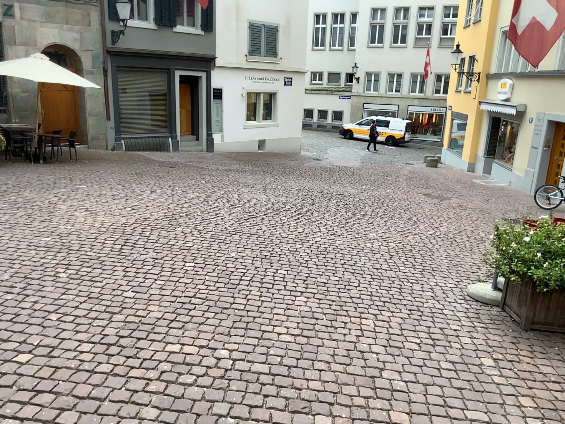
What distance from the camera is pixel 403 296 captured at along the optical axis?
14.2 feet

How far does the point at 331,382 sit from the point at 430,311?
5.27ft

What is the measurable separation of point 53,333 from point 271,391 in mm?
1481

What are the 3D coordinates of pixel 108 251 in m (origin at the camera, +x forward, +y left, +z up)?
(4.79, 1.73, -0.40)

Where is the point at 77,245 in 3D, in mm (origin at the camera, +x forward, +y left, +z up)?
(4938, 2103, -345)

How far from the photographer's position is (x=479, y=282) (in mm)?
4816

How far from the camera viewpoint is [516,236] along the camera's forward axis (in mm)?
3973

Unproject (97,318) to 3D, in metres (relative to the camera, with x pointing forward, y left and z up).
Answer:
(3.29, 1.26, -0.74)

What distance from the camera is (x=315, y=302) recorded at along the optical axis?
3.96 metres

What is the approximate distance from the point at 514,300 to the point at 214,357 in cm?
270

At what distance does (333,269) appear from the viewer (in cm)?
490

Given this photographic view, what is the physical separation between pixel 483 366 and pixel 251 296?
5.98ft

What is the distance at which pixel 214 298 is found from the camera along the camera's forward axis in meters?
3.85

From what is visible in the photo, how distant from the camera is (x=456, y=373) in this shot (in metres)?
2.97

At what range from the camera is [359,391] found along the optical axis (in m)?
2.67

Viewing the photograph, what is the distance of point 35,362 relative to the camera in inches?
105

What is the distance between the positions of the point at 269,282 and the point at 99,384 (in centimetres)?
204
